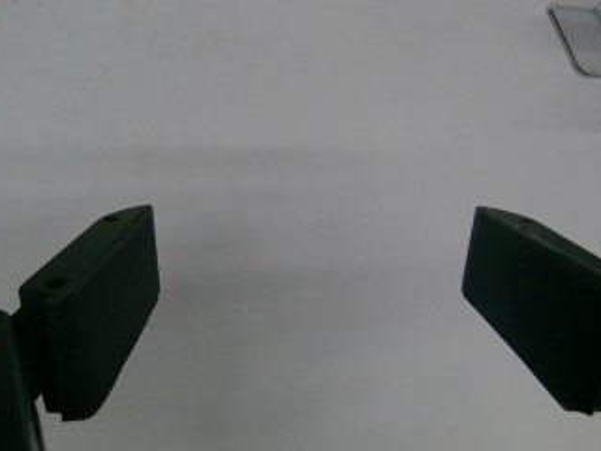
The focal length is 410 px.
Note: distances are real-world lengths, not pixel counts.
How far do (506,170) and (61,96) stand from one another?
21.4 centimetres

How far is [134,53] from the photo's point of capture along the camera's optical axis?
7.02 inches

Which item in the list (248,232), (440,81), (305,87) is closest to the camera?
(248,232)

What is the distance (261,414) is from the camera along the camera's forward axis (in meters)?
0.145

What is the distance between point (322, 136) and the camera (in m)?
0.191

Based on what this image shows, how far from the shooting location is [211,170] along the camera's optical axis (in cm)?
17.0

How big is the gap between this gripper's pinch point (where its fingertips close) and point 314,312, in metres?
0.061

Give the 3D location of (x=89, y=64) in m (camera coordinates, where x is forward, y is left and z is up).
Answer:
(0.170, 0.091, 0.069)

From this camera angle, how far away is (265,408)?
5.75 inches

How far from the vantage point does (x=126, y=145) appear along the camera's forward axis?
16.4 centimetres

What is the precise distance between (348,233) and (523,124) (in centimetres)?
13.1

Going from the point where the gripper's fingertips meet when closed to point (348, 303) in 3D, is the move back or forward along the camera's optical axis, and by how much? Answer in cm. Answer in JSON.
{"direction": "forward", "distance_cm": 5.6}

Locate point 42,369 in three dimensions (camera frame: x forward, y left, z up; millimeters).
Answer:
(64, 42, -23)

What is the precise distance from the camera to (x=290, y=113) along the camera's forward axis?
0.191m

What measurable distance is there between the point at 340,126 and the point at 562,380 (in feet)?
0.467

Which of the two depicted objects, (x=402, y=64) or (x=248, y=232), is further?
(x=402, y=64)

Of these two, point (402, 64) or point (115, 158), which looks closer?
point (115, 158)

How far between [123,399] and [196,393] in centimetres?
2.4

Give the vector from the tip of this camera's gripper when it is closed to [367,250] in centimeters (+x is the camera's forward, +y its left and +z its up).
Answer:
(6.6, -2.3, -0.9)

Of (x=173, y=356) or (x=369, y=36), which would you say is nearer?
(x=173, y=356)

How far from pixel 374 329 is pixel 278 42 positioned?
0.145 m

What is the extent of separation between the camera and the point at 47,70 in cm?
16.4

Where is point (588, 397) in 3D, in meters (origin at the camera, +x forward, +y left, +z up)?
(0.076, -0.053, -0.032)

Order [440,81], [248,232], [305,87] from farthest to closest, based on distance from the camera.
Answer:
1. [440,81]
2. [305,87]
3. [248,232]

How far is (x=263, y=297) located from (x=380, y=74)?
5.25 inches

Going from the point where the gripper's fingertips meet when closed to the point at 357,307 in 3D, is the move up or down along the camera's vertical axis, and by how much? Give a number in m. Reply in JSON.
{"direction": "down", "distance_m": 0.032}

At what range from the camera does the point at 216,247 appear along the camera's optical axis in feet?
0.527
